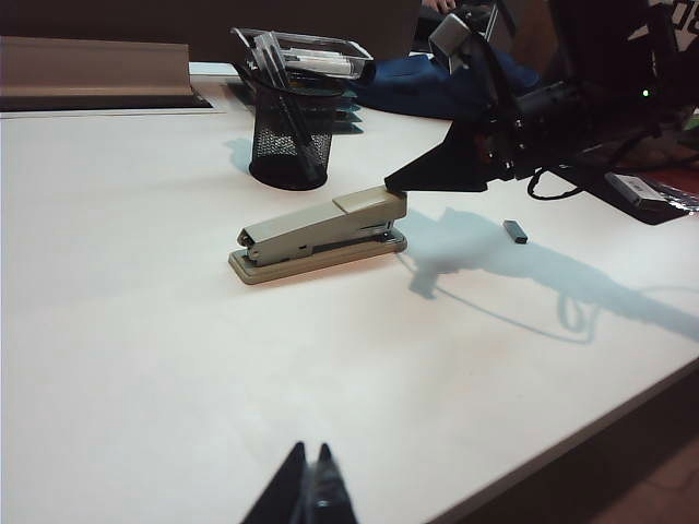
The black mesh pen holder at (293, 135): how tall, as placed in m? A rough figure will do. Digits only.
0.10
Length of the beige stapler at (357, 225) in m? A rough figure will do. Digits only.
0.15
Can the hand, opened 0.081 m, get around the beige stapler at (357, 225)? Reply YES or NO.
YES
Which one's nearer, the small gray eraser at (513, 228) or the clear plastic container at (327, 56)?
small gray eraser
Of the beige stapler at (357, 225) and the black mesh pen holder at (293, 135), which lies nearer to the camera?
beige stapler
